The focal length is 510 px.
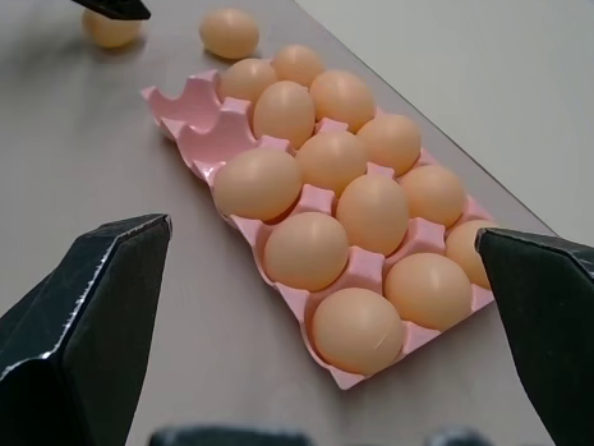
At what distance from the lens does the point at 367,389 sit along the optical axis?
0.249 m

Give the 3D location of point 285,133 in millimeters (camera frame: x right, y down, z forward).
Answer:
(-7, -55, 309)

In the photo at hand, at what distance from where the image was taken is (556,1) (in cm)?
61.7

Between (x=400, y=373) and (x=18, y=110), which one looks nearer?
(x=400, y=373)

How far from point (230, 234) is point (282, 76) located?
124 mm

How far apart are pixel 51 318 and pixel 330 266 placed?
18.9 centimetres

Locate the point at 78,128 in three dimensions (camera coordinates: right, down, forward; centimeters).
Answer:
(-14.7, -6.4, 33.5)

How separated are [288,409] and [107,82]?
27.3cm

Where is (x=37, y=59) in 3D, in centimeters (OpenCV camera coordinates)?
(-19.9, -12.5, 37.7)

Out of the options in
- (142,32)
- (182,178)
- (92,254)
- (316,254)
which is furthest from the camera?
(142,32)

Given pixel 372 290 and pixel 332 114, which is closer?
pixel 372 290

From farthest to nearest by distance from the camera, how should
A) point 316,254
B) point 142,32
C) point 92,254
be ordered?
point 142,32
point 316,254
point 92,254

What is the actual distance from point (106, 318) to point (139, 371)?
19 millimetres

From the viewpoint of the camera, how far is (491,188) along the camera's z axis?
1.189 feet

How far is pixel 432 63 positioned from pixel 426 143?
0.405ft

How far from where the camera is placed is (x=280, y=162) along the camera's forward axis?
0.893 ft

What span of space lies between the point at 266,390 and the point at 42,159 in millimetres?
199

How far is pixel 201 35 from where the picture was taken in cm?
39.9

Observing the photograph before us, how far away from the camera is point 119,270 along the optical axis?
72mm

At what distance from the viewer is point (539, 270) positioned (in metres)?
0.081

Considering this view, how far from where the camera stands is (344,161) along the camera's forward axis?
28.4cm

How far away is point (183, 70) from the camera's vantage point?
0.398m

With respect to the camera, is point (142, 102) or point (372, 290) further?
point (142, 102)
